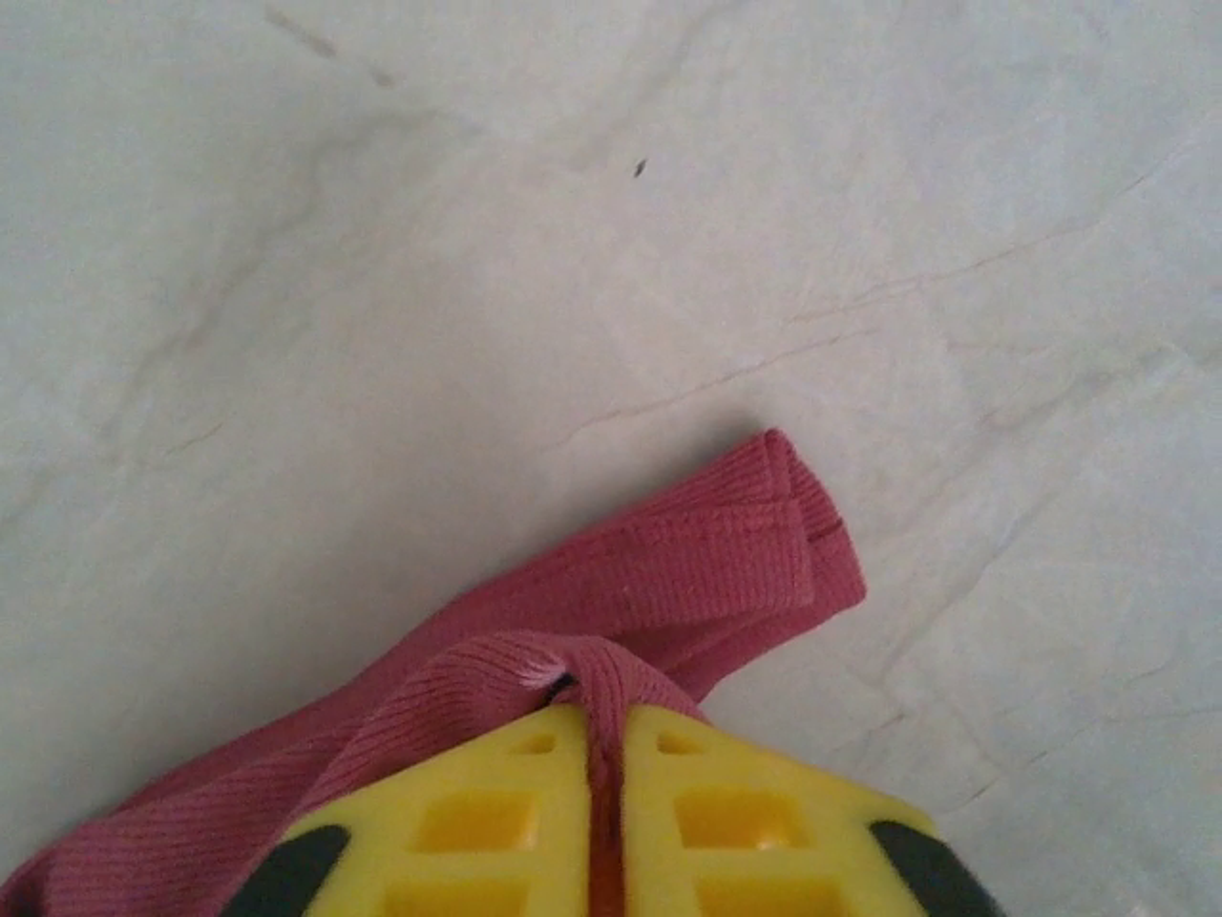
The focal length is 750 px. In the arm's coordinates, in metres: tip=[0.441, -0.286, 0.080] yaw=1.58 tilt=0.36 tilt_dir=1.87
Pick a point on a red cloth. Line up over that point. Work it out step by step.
Red cloth: at (728, 564)
Spot straight below the gripper: (505, 556)
Error right in the picture ≈ 0.036 m
Error up in the picture ≈ 0.002 m
Picture right, in the arm's axes = (cos(yaw), sin(yaw)) = (cos(1.58), sin(1.58)) = (-0.009, 1.000)
Picture up, in the arm's axes = (-sin(yaw), cos(yaw)) = (-1.000, -0.009)
Move = error right × picture right + error up × picture up = 0.036 × (-0.009, 1.000) + 0.002 × (-1.000, -0.009) = (-0.002, 0.036) m
New position = tip + move = (0.441, -0.286) + (-0.002, 0.036) = (0.439, -0.250) m
Length of the move = √((-0.002)² + 0.036²) = 0.036 m
Lined up to begin with (within 0.02 m)? 0.036 ≥ 0.02, so no
